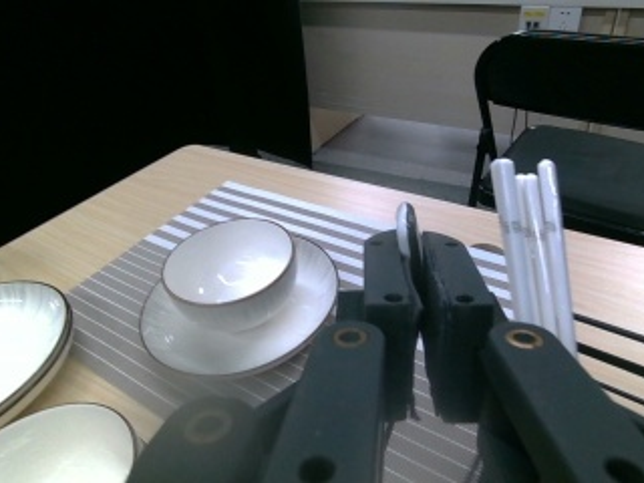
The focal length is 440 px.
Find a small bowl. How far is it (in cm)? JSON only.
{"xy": [228, 270], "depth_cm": 41.5}
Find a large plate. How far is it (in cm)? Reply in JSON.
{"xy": [9, 318], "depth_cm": 42.3}
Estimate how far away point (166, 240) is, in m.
0.533
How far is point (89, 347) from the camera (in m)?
0.408
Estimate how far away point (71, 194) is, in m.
1.415
